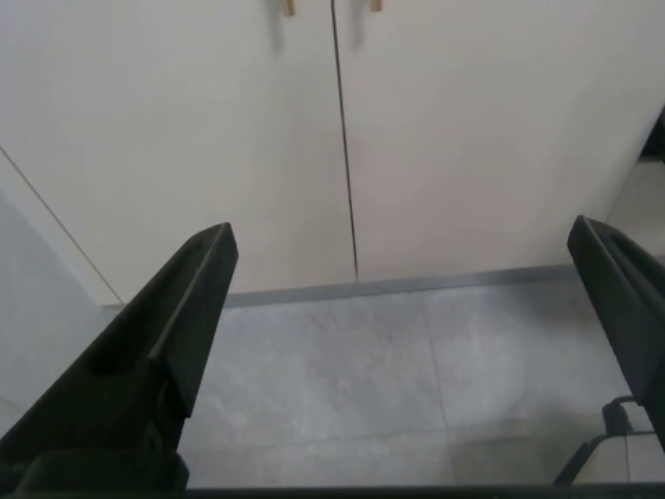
Is the surface at (x=155, y=36) in front of the surface at (x=396, y=365), as seen from the camera?

Yes

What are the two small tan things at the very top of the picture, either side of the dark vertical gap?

Probably door handles

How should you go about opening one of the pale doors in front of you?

Grip its handle and pull gently

What depth does the camera see the cabinet doors located at (x=484, y=126) at? [cm] Use a full sentence.

The cabinet doors located at (x=484, y=126) have a depth from the camera of 55.7cm.

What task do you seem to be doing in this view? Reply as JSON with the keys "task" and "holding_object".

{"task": "unclear, possibly approaching a cabinet to open it", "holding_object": false}

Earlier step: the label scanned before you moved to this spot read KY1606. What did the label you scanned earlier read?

The label read KY1606.

